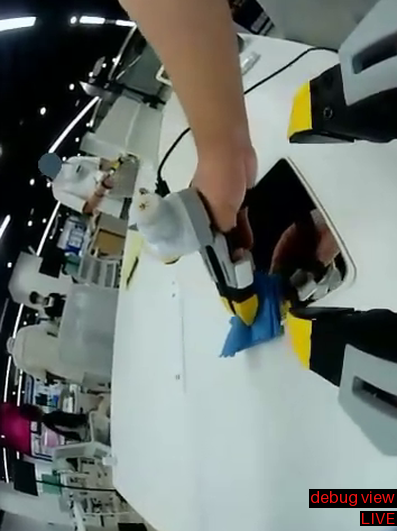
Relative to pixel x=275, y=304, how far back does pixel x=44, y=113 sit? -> Approx. 315.0 centimetres
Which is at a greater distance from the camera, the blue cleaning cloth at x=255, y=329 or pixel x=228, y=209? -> The blue cleaning cloth at x=255, y=329
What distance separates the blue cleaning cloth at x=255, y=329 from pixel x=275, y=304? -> Approx. 4.3 centimetres
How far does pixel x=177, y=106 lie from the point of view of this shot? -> Approx. 115.5 centimetres
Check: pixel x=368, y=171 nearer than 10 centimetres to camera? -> No
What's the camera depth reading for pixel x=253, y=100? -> Approx. 45.1 centimetres
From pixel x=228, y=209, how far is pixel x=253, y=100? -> Approx. 40.1 centimetres
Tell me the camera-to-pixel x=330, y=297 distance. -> Approx. 23.1 centimetres
